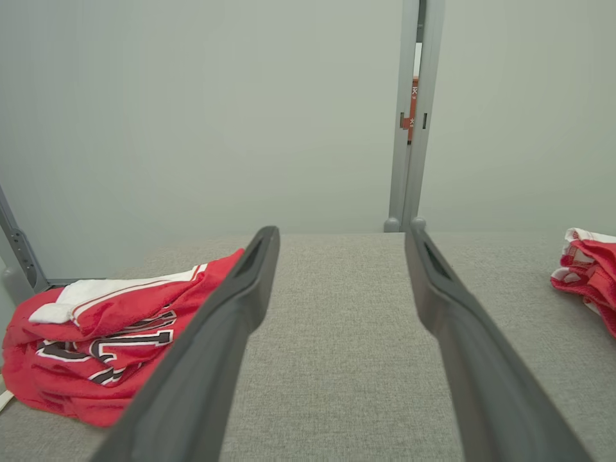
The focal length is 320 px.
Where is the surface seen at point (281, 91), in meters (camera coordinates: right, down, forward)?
(-0.055, -0.301, 0.669)

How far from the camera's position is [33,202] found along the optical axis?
0.81 m

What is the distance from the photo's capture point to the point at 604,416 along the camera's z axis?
197mm

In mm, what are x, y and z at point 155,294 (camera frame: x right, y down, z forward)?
(-127, 53, 272)

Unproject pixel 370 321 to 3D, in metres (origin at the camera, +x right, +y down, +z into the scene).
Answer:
(0.059, 0.084, 0.290)

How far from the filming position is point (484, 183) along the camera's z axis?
0.74 metres

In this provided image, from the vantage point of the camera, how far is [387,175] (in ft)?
2.44

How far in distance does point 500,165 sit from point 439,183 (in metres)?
0.15

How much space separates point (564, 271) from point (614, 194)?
2.297ft

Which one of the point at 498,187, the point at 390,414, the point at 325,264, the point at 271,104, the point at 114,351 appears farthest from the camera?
the point at 498,187

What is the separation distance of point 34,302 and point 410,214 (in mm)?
722

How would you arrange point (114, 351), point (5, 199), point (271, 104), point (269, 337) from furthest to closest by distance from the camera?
point (5, 199) → point (271, 104) → point (269, 337) → point (114, 351)

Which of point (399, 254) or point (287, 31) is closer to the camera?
point (399, 254)

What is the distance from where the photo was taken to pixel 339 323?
11.50 inches

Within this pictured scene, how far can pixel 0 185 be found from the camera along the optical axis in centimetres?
78.9

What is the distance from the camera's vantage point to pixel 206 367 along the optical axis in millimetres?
66

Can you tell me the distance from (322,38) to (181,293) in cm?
57.8

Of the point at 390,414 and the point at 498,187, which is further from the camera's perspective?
the point at 498,187

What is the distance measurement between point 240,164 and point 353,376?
0.60 meters

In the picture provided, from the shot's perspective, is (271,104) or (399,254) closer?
(399,254)

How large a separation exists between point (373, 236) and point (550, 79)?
1.867ft

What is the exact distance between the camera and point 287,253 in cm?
41.6

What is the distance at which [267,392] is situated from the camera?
238 mm
